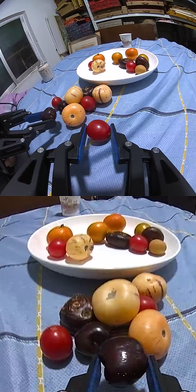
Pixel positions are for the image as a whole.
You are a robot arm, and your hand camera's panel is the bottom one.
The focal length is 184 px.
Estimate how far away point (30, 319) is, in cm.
18.6
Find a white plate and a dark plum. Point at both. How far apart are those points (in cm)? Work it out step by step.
White plate: pixel (104, 267), depth ≈ 19.9 cm
Dark plum: pixel (122, 360), depth ≈ 10.6 cm
Gap across the image ≈ 8.3 cm
Depth gap = 19.9 - 10.6 = 9.3 cm
Distance = sqrt(gap across the image^2 + depth gap^2) = sqrt(8.3^2 + 9.3^2) = 12.5 cm
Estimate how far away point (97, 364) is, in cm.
10.7
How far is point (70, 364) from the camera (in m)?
0.15
